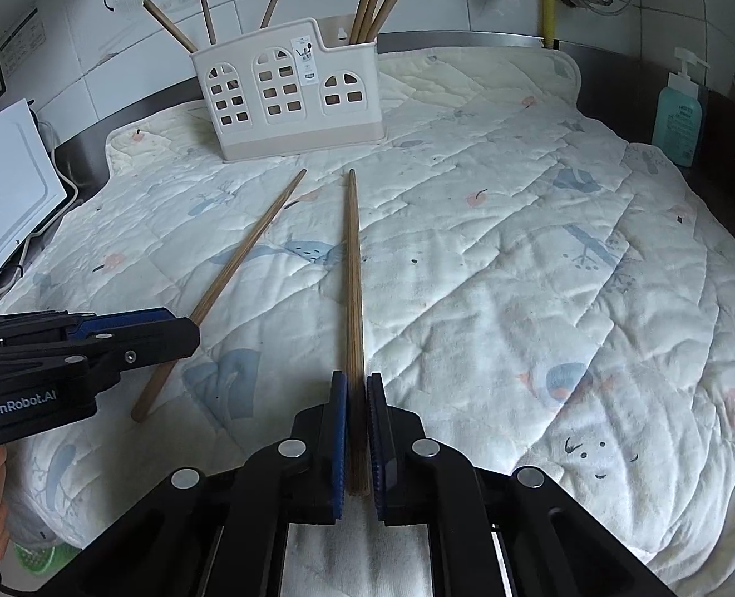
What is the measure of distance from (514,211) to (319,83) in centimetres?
22.2

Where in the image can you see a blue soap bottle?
(678, 119)

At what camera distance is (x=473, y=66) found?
37.7 centimetres

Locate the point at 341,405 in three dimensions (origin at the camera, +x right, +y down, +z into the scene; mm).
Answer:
(-7, 31, 97)

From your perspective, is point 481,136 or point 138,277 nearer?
point 138,277

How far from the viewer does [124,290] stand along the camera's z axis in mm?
202

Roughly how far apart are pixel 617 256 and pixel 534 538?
17.8 centimetres

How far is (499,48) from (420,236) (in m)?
0.383

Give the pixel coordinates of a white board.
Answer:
(13, 180)

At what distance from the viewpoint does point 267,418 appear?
0.413 ft

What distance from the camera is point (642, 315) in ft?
0.430

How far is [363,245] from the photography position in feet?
0.648

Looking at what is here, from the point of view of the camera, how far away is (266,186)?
279mm

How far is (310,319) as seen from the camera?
0.163 m

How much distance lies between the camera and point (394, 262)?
182 mm

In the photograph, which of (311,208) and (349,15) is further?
(349,15)

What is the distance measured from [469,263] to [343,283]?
0.067 meters

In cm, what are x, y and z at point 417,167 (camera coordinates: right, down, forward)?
(4.2, -10.9, 26.9)
